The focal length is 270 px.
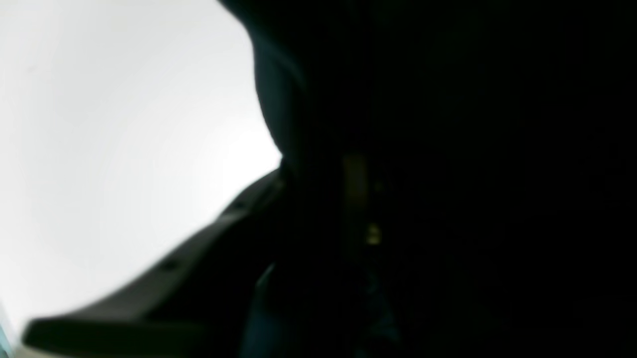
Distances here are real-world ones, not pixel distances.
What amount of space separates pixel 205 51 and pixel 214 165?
0.040 m

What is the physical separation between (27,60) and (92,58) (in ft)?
0.111

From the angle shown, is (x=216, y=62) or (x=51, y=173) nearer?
(x=216, y=62)

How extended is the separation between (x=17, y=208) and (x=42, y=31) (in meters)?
0.102

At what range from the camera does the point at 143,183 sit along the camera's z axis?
0.379 ft

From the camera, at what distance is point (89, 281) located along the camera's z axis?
0.152 metres

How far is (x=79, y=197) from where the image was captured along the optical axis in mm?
128

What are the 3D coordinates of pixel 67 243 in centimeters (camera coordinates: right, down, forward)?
(-13.8, 3.3, 14.4)

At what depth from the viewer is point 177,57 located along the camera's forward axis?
3.62 inches

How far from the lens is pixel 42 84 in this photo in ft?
0.357

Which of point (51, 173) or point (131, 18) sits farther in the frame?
point (51, 173)

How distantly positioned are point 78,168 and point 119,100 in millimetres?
45

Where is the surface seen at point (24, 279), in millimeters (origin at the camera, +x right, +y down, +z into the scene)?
(-193, 63, 170)

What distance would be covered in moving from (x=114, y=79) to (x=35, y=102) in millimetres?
47

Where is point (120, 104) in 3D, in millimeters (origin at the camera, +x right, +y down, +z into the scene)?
(-79, -30, 104)

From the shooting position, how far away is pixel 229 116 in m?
0.096

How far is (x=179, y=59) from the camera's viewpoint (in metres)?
0.092

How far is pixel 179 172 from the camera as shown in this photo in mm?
109

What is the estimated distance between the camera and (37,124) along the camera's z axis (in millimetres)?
117

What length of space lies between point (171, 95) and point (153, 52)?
1.5 cm
